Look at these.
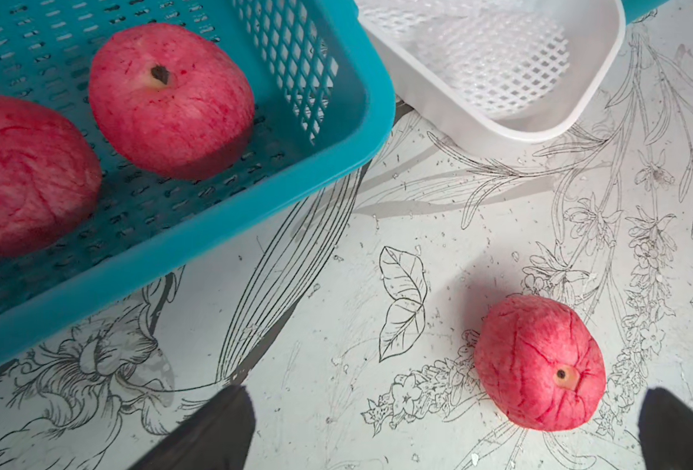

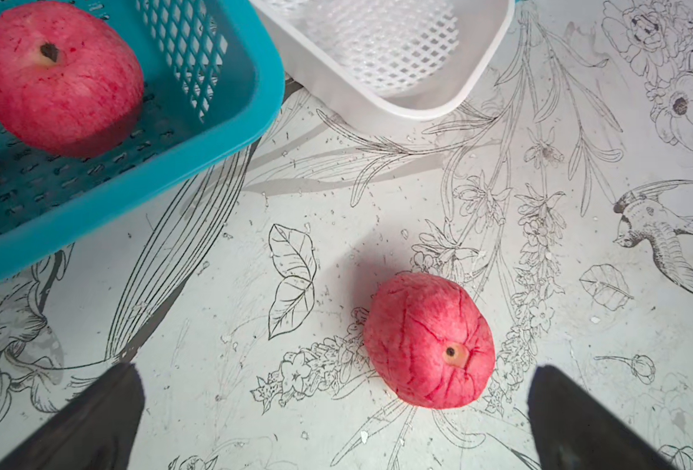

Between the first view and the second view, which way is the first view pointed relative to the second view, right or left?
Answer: left
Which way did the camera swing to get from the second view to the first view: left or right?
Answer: left
